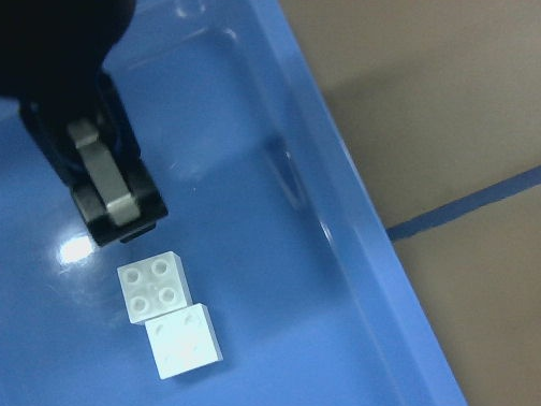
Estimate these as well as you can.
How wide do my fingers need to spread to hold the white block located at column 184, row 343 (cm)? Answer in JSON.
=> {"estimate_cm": 3.3}
